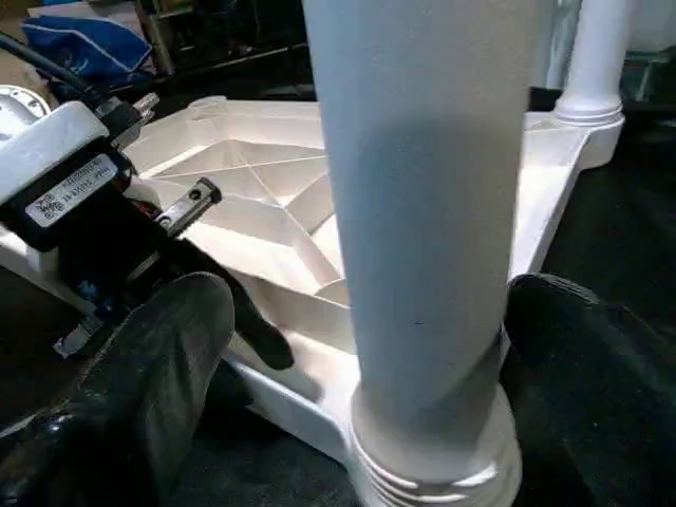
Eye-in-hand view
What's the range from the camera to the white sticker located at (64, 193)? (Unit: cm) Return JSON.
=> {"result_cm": 18.0}
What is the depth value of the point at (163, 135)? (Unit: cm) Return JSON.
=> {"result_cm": 56.0}
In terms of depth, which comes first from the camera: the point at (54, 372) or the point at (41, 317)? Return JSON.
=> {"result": "point at (54, 372)"}
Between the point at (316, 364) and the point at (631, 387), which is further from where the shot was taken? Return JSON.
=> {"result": "point at (316, 364)"}
